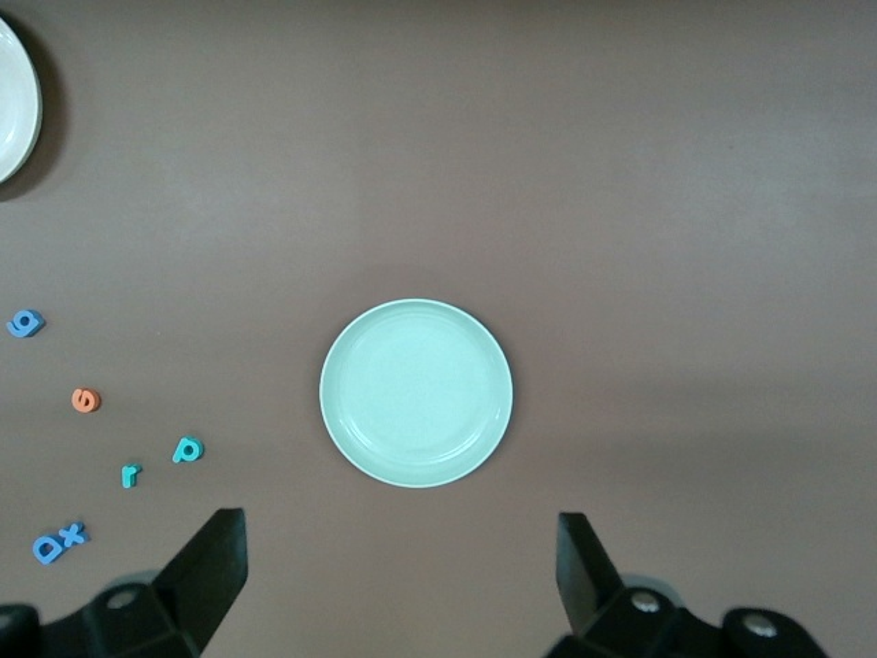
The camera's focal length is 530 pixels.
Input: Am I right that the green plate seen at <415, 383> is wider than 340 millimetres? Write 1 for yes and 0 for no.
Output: 0
